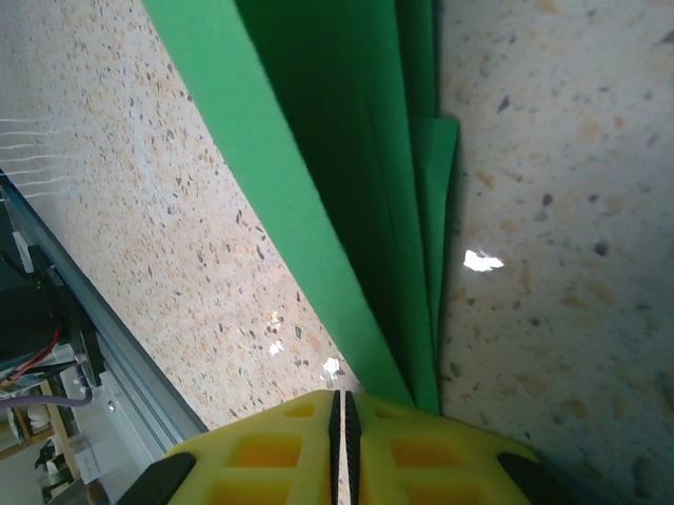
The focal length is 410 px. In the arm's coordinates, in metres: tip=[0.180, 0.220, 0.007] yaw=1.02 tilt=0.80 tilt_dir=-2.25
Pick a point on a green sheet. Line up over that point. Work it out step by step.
Green sheet: at (296, 84)
Where the gripper would land: (355, 401)
Error right in the picture ≈ -0.001 m
Error up in the picture ≈ 0.067 m
Picture right, in the arm's axes = (cos(yaw), sin(yaw)) = (cos(1.02), sin(1.02)) = (0.523, 0.852)
Picture up, in the arm's axes = (-sin(yaw), cos(yaw)) = (-0.852, 0.523)
Move = error right * picture right + error up * picture up = -0.001 * (0.523, 0.852) + 0.067 * (-0.852, 0.523) = (-0.058, 0.034) m
Target = tip + move = (0.180, 0.220) + (-0.058, 0.034) = (0.122, 0.254) m
Distance to move = sqrt((-0.058)^2 + 0.034^2) = 0.067 m
Lined up before moving (within 0.02 m)? 0.067 >= 0.02, so no
